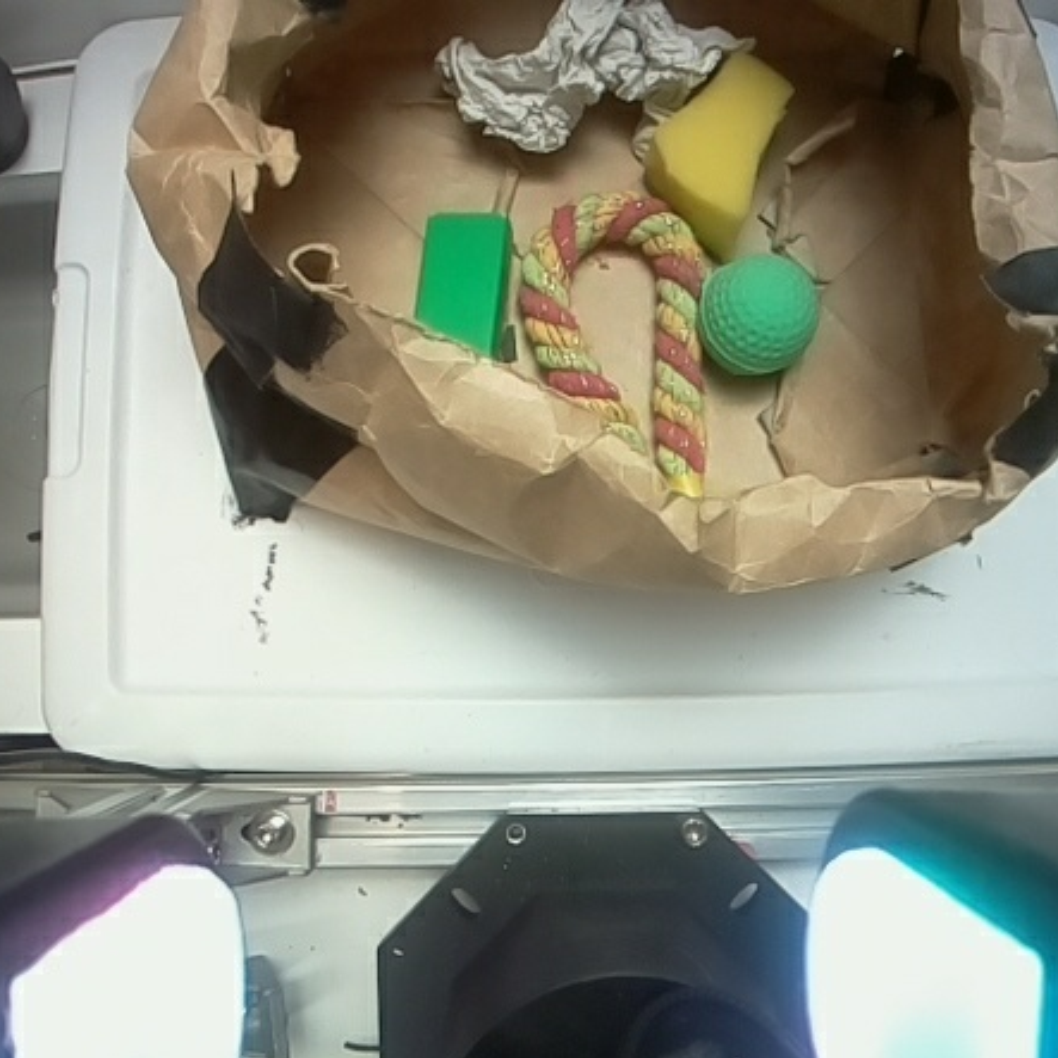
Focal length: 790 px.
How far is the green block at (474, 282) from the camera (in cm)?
27.9
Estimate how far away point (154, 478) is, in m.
0.292
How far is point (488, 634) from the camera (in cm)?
28.1
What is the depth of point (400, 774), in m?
0.282
